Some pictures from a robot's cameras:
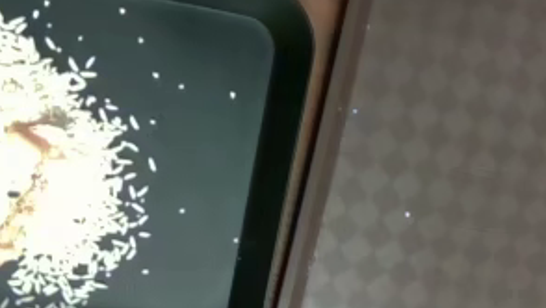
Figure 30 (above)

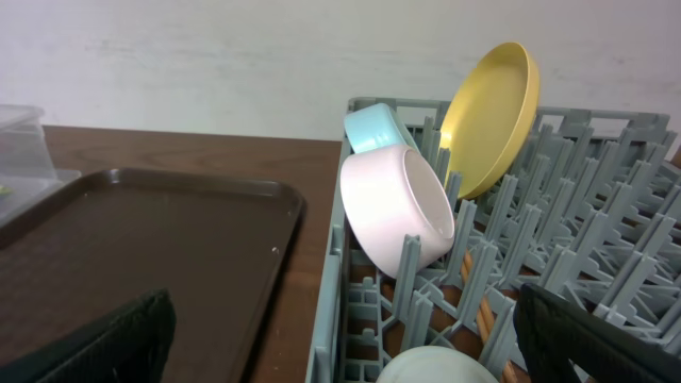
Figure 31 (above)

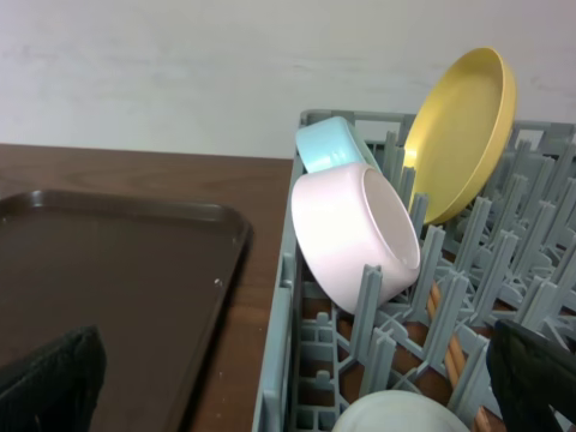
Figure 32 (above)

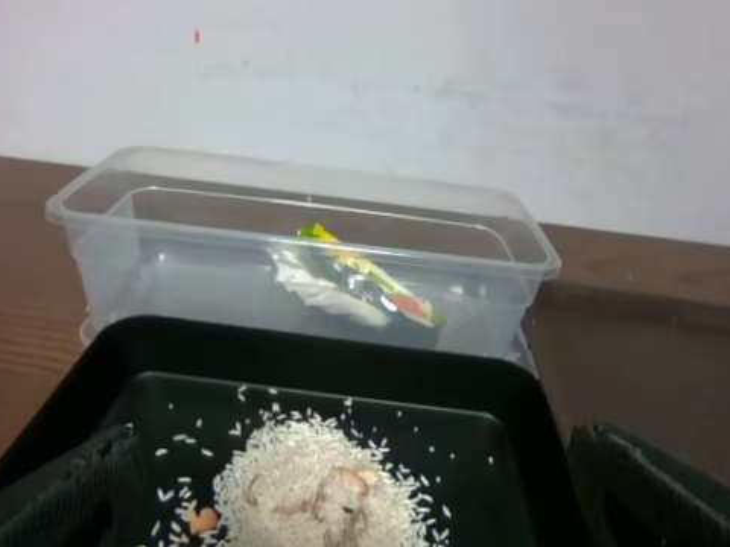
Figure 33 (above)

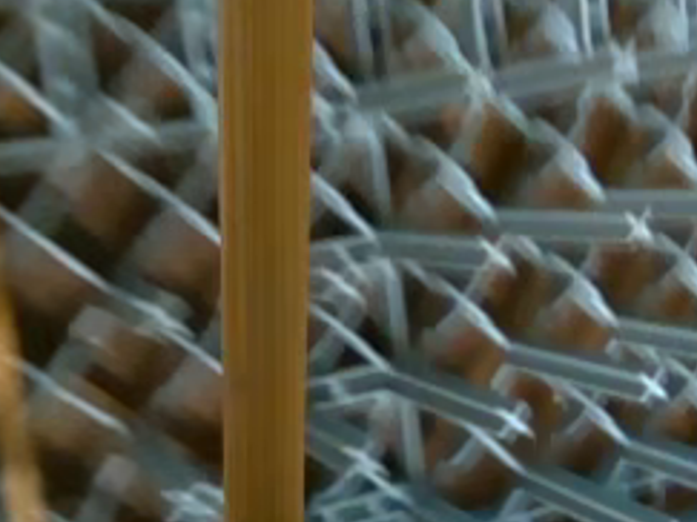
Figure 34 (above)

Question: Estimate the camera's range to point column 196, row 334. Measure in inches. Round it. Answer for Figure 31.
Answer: 11

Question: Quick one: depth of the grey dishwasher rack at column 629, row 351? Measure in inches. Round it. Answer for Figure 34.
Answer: 16

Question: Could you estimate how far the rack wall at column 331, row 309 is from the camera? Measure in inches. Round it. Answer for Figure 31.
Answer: 7

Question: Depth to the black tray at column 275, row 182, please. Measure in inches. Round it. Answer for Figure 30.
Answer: 11

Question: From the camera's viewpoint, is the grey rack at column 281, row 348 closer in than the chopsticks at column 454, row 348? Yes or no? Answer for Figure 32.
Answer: Yes

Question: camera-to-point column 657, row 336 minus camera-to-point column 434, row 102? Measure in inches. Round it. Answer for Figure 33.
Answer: -5

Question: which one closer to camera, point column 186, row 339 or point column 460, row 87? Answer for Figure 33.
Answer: point column 186, row 339

